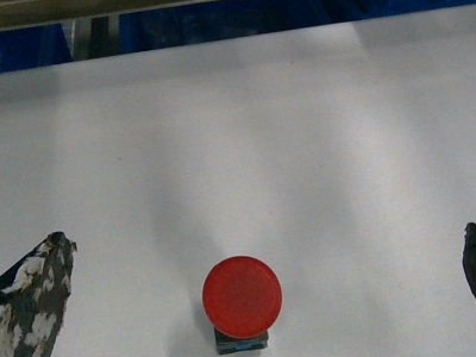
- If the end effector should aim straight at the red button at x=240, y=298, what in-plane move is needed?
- Left by 0.004 m; down by 0.110 m
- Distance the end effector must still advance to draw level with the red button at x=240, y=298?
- 0.081 m
